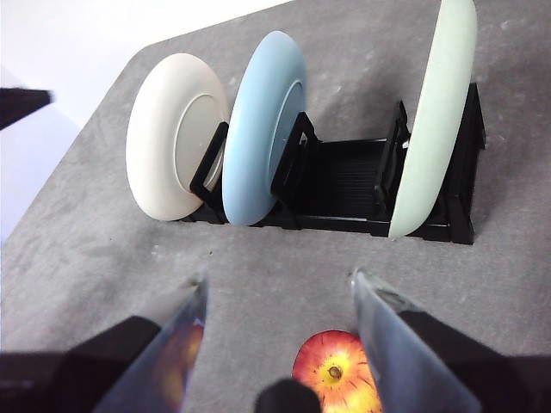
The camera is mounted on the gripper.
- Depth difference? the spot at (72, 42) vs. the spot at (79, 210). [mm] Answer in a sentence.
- The spot at (72, 42) sits 338mm further back.
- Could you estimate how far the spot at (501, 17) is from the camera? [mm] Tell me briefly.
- About 470mm.
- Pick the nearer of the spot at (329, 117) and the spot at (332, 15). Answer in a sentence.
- That would be the spot at (329, 117).
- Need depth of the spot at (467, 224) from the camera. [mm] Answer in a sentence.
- It's roughly 328mm from the lens.
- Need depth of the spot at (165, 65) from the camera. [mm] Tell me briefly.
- 419mm from the camera.
